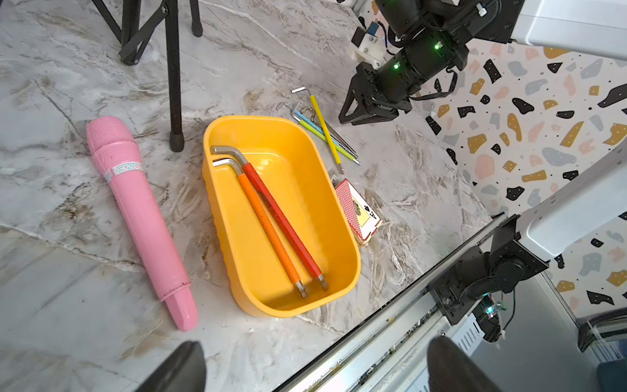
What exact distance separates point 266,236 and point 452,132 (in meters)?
0.674

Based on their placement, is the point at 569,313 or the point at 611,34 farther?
the point at 569,313

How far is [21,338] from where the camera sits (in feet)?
0.845

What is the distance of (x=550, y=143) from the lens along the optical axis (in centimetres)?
70.2

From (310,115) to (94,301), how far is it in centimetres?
41.7

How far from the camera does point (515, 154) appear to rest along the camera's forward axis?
0.757 meters

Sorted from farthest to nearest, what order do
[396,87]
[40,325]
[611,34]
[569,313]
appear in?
[569,313]
[396,87]
[611,34]
[40,325]

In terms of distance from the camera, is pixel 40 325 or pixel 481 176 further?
pixel 481 176

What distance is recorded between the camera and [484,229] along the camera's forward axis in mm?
708

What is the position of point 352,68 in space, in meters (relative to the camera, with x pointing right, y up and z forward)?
(0.098, 0.297, 0.734)

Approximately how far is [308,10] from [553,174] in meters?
0.713

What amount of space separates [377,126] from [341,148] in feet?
0.503

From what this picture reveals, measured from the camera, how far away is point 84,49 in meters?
0.398

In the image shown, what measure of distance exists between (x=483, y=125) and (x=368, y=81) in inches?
20.23

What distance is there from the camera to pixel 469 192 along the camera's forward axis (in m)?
0.751

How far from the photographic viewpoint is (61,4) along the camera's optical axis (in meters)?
0.409

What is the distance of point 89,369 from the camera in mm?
270

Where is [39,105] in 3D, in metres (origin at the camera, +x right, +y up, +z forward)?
(-0.310, 0.097, 0.340)

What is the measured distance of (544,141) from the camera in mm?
709

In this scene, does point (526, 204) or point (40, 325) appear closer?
point (40, 325)

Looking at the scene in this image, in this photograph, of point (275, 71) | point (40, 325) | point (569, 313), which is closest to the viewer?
point (40, 325)

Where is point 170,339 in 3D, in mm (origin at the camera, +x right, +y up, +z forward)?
(-142, -132, 309)

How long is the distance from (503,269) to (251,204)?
1.325 feet
